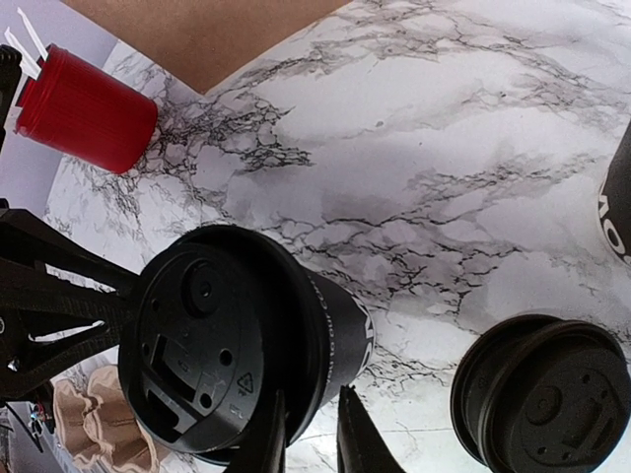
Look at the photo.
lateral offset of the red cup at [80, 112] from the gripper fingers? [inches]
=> 9 inches to the left
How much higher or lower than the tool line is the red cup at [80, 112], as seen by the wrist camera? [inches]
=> 3 inches up
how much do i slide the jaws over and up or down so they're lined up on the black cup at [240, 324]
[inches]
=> 1 inch to the left and 1 inch up
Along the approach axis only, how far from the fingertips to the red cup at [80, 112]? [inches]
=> 10 inches
